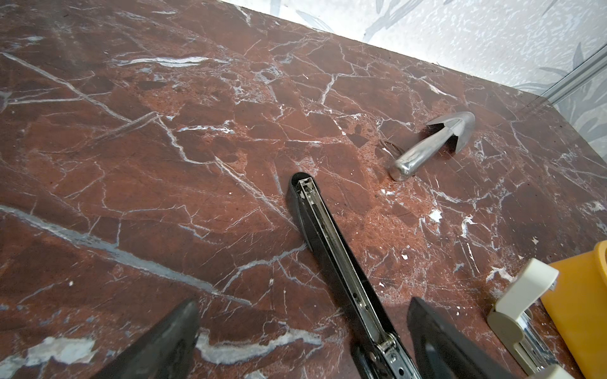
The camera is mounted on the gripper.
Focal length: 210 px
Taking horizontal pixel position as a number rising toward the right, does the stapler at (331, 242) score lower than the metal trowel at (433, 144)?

Yes.

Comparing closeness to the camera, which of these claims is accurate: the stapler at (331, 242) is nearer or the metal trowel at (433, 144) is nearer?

The stapler is nearer.

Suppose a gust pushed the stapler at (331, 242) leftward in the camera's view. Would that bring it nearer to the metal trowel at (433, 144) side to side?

No.

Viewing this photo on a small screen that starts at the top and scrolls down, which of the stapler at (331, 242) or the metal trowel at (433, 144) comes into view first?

The metal trowel.

